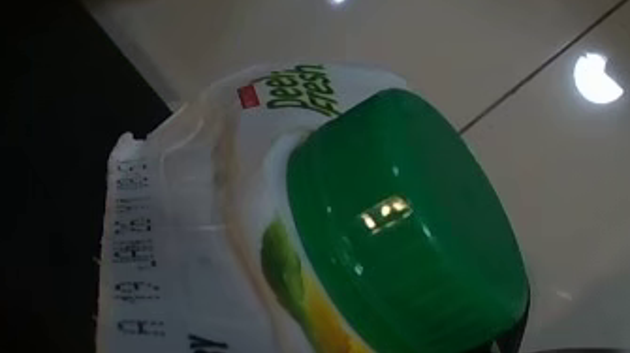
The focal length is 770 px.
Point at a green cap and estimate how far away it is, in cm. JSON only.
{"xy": [403, 228], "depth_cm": 6.8}
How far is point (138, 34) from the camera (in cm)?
68.0
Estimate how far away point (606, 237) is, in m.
0.672
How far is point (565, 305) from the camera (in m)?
0.679
